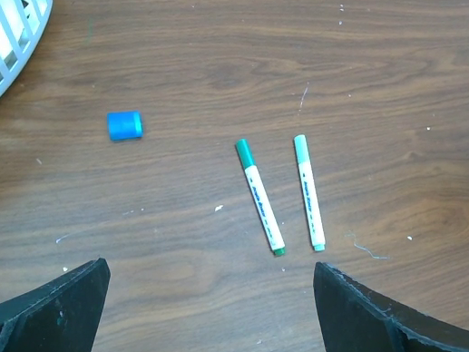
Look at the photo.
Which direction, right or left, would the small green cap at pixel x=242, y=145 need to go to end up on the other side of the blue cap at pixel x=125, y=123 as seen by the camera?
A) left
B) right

A)

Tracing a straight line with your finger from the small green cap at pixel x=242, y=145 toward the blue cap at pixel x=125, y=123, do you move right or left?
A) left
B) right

A)

